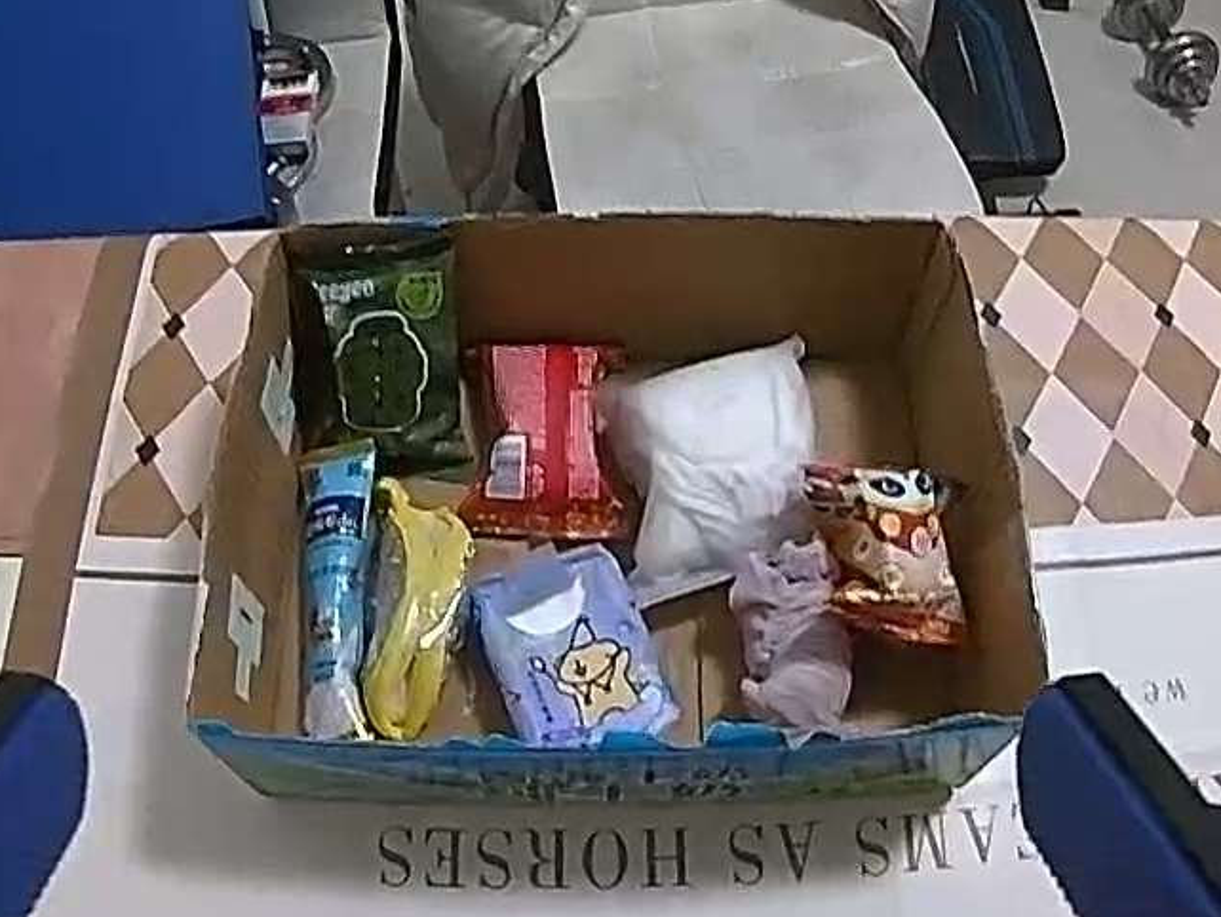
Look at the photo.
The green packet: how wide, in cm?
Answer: Best guess: 6.3 cm.
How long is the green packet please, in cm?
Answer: It comes to about 11.4 cm.
